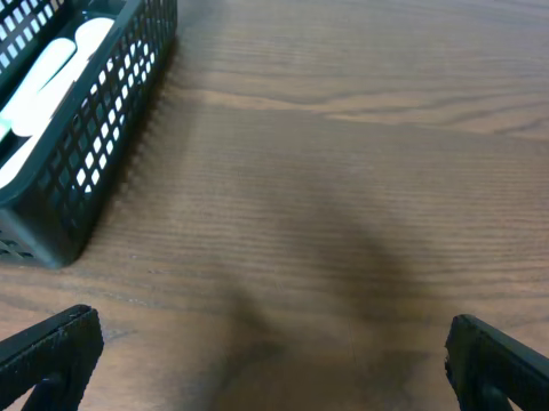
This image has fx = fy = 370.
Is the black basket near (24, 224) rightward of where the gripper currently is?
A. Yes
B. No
B

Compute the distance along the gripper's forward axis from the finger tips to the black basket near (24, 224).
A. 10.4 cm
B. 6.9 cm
B

